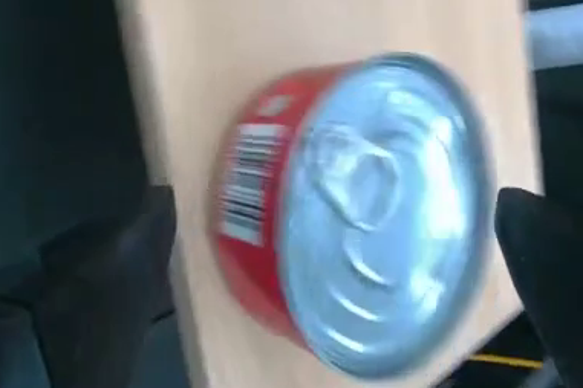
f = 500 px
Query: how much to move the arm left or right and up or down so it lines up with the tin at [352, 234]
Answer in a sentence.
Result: Correction is 0.003 m right and 0.005 m down.
